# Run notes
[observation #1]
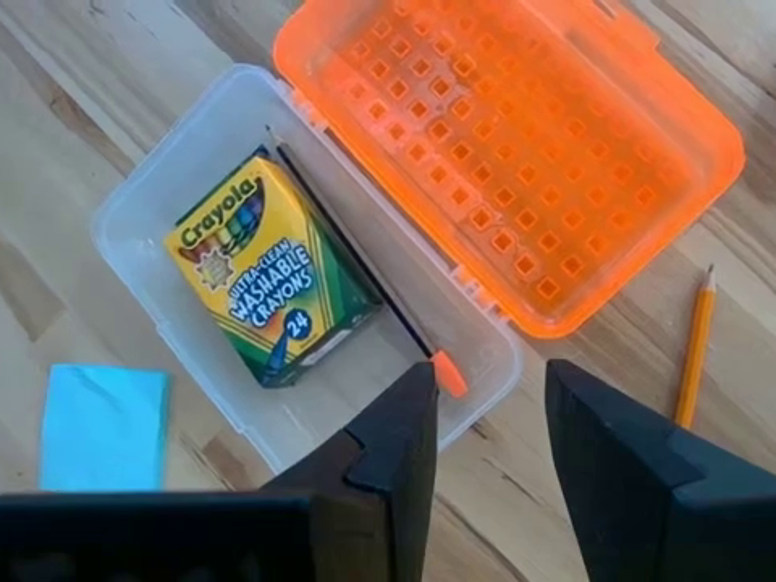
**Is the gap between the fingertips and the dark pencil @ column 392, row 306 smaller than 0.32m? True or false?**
true

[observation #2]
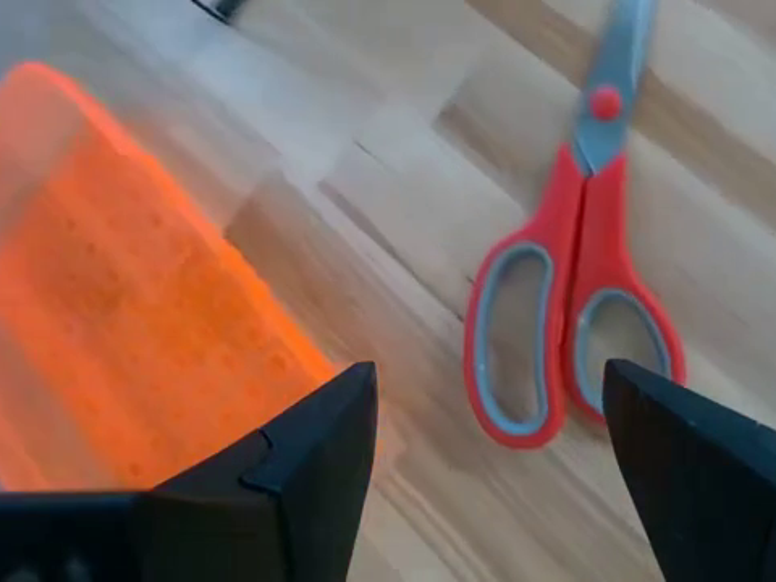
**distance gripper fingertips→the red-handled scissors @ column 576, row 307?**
~0.078m

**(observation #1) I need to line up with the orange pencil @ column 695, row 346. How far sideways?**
right 0.111m

